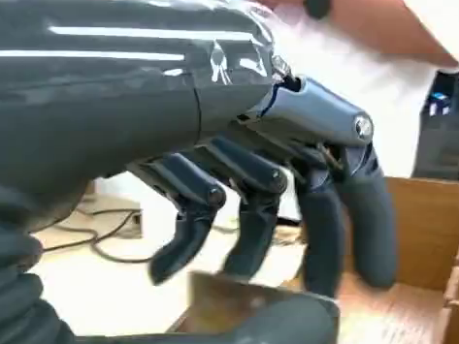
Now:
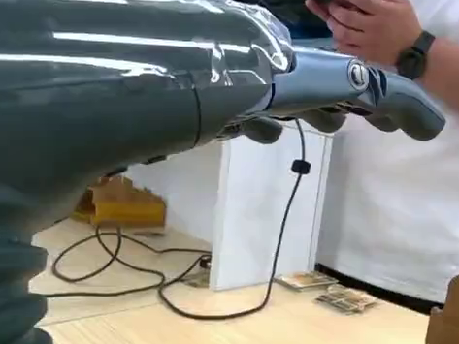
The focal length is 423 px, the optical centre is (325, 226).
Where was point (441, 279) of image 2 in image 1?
hidden
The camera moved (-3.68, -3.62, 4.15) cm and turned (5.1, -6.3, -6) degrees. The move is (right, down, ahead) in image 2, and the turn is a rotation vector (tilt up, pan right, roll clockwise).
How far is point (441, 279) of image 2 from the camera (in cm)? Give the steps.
Match in image 1: hidden, so can't triangulate
Depth ≈ 66.2 cm
